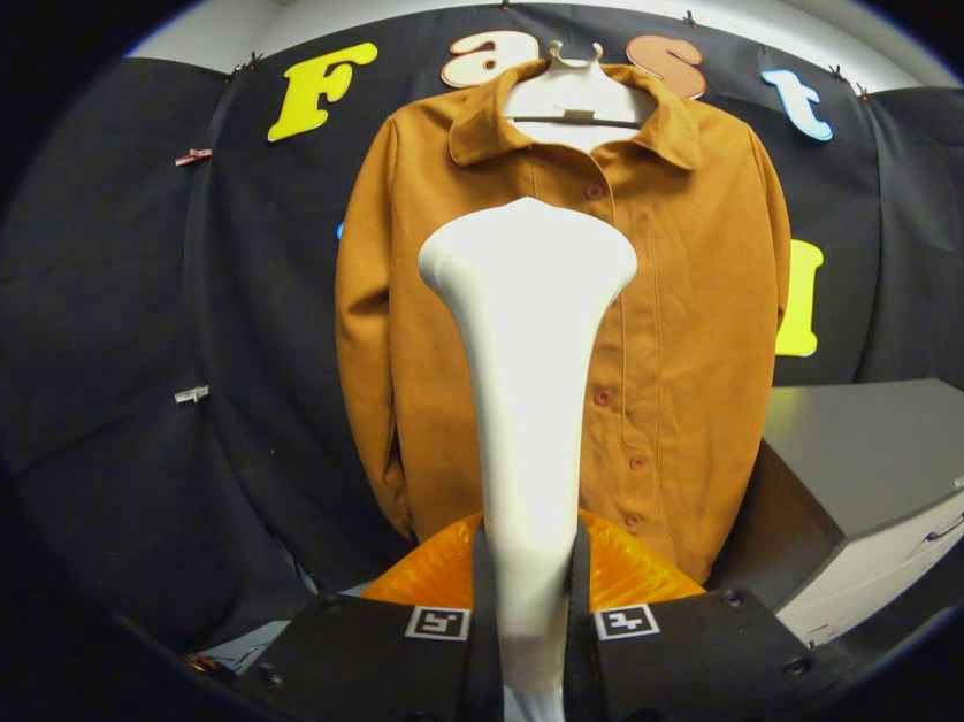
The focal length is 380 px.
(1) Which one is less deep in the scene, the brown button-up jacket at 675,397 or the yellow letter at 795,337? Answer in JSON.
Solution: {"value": "brown button-up jacket"}
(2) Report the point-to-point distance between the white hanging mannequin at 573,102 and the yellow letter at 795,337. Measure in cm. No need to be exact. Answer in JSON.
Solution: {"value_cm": 78}
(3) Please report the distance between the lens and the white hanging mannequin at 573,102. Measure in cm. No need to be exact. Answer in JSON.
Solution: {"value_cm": 27}
